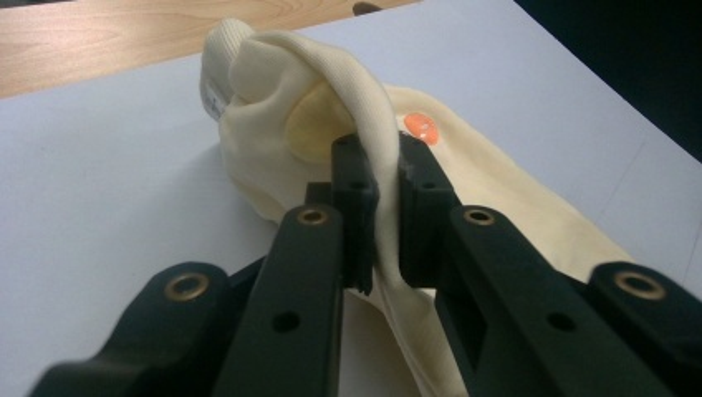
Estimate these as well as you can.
In terms of distance to the camera, which is greater: the surface at 528,119 or the sweatshirt located at 365,116?
Answer: surface at 528,119
How far away does the surface at 636,80 sit from the point where this was shot in cm?
Answer: 49.2
Please tell me the depth of the surface at 643,116 as seen from the camera. (in cm)
Answer: 48.5
